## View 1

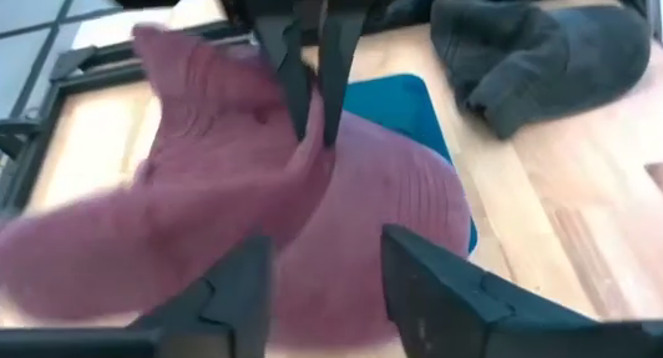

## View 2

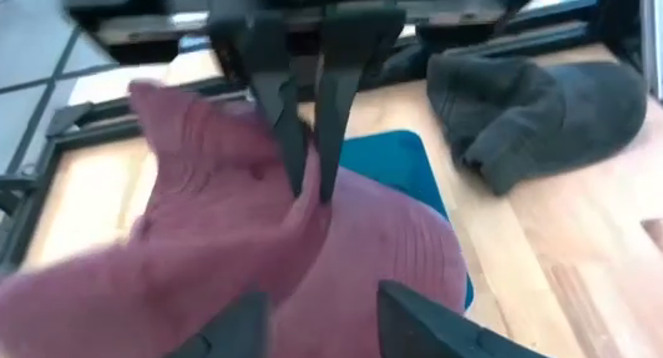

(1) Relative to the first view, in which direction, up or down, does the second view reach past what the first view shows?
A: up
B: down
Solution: A: up
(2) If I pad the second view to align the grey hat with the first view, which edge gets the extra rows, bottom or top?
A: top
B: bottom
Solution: B: bottom
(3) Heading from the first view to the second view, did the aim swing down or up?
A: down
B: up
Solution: B: up
